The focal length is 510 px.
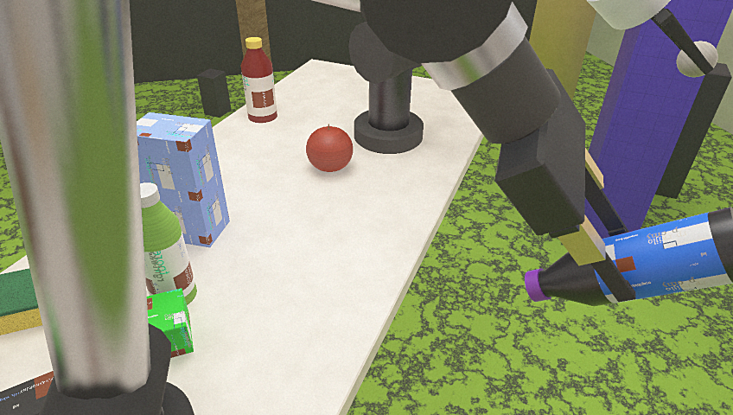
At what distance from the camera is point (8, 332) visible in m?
0.59

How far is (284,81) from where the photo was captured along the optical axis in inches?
47.64

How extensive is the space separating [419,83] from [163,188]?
72.0cm

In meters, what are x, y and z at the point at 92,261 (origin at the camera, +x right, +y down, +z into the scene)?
(-0.166, 0.033, 0.305)

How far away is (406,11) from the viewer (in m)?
0.28

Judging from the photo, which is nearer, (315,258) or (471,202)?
(315,258)

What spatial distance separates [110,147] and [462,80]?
209 millimetres

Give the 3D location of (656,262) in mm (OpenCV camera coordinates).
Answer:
(227, 43, 396)

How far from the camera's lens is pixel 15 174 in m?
0.27

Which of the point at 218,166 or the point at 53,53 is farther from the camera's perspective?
the point at 218,166

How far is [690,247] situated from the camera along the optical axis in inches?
15.02

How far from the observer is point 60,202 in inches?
10.91

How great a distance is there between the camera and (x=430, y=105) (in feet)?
3.64

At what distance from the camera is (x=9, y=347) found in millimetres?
576

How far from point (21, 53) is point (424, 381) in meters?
1.39

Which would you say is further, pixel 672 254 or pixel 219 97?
pixel 219 97

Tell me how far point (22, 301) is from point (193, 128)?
0.923ft
